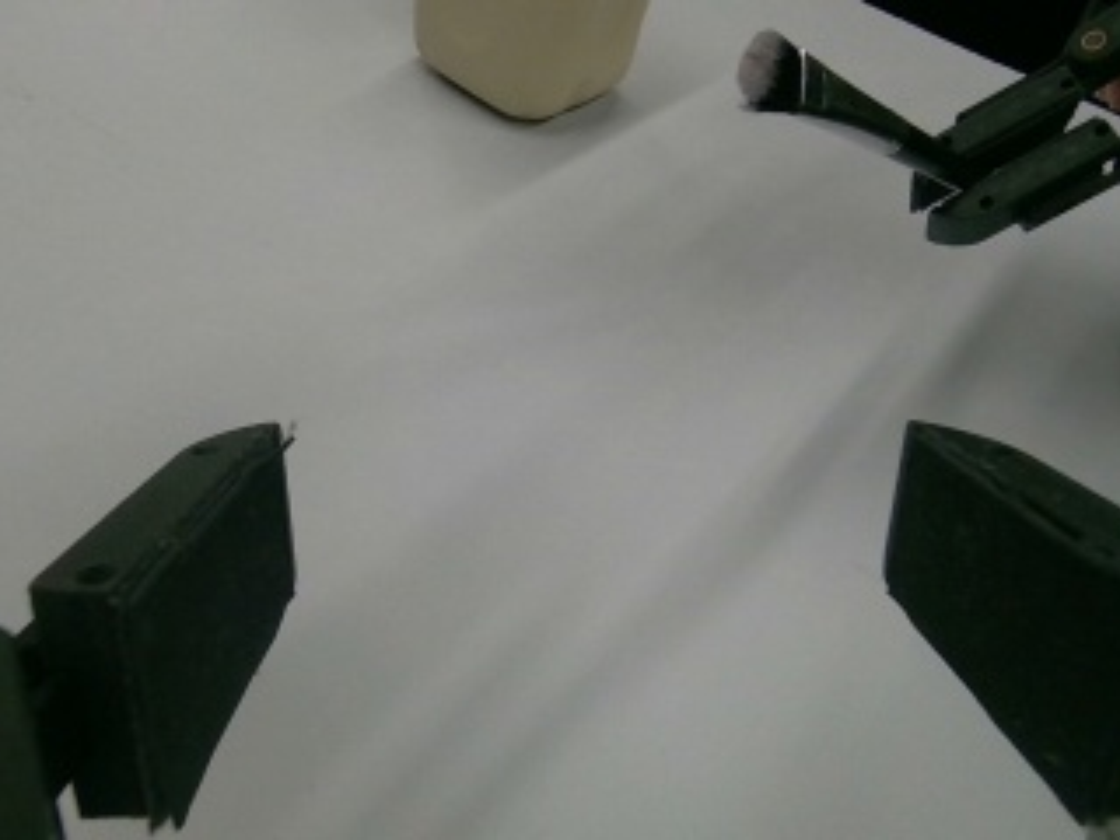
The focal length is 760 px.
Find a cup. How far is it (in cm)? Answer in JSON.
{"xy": [523, 47], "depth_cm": 29.7}
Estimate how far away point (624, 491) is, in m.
0.219
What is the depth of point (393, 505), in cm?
20.5
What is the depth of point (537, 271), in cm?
27.2
